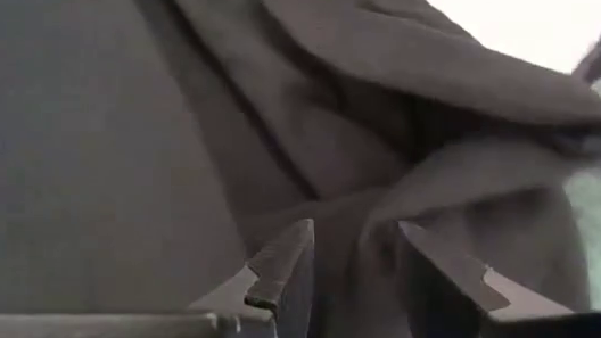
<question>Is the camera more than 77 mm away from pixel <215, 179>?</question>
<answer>yes</answer>
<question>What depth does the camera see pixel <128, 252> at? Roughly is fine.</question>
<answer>152 mm</answer>
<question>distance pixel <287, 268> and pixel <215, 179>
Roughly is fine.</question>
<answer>96 mm</answer>
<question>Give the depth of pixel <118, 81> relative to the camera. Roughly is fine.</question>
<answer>161 mm</answer>
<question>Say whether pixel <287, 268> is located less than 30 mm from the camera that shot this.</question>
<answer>no</answer>
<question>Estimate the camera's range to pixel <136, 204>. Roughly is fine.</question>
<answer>156 mm</answer>
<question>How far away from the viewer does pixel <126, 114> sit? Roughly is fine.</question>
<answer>160 mm</answer>
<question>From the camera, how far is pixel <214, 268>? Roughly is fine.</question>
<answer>154 mm</answer>
